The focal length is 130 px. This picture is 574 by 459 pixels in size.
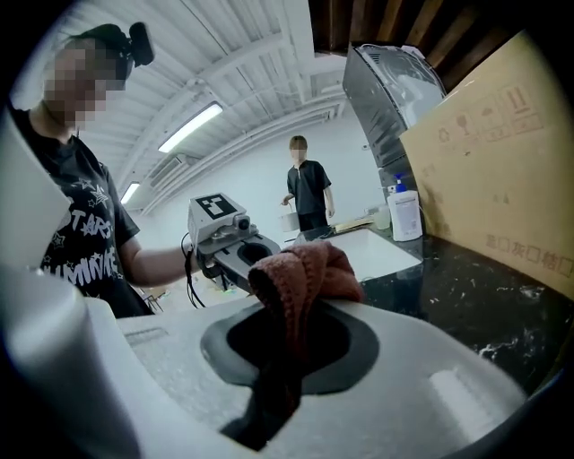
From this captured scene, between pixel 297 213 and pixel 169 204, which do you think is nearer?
pixel 297 213

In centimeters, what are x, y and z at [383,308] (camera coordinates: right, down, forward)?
(14.4, 12.8, 16.5)

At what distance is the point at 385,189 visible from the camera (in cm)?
94.4

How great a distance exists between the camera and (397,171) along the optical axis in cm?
70.5

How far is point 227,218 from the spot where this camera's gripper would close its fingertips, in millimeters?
141

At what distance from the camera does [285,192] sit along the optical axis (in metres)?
2.57

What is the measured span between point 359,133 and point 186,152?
346.6 centimetres

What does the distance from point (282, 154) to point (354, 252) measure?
2437 millimetres

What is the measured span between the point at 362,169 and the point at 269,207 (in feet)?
6.28

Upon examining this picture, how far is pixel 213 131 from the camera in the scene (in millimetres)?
2037

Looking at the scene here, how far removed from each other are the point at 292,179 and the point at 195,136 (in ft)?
6.95

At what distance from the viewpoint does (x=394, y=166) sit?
0.72m

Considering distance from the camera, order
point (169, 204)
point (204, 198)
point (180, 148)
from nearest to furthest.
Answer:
point (204, 198) < point (180, 148) < point (169, 204)

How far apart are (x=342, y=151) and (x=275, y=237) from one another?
209.9 cm

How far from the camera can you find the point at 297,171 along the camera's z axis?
1.55 m

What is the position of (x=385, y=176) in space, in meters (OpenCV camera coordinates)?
(0.729, -0.379, 0.879)

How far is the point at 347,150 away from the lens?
7.201ft

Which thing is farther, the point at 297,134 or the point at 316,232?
the point at 297,134

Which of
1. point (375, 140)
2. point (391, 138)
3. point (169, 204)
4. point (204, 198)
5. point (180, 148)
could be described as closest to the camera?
point (204, 198)

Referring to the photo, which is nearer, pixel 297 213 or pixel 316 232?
pixel 316 232

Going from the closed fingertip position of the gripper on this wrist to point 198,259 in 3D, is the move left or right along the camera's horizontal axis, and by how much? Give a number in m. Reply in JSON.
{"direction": "left", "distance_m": 0.129}

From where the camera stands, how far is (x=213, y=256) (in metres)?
0.17

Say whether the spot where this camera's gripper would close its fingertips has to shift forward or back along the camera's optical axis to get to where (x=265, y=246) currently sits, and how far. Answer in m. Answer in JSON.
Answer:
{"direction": "forward", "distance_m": 0.100}

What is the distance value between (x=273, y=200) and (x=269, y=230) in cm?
62.7

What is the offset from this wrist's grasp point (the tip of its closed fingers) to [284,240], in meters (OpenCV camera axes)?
(-0.092, 0.248, 2.603)

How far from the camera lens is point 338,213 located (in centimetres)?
242.0

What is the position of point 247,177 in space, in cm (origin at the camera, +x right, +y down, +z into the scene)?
(-87.5, -100.4, 269.6)
